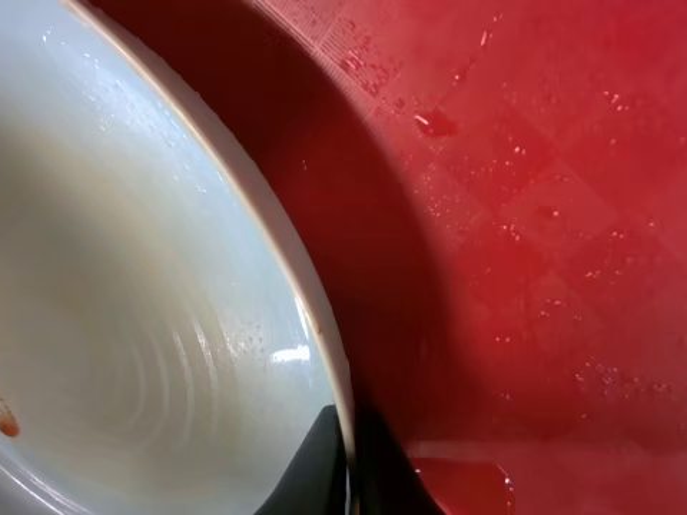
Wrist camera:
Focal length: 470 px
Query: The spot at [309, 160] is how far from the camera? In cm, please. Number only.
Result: 7.9
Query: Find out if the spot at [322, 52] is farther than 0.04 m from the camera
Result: Yes
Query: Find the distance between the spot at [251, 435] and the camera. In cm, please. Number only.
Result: 10.6
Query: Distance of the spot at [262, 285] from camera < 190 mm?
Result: Yes
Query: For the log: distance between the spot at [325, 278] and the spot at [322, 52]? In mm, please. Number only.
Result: 39
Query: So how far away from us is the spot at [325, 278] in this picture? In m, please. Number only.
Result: 0.087
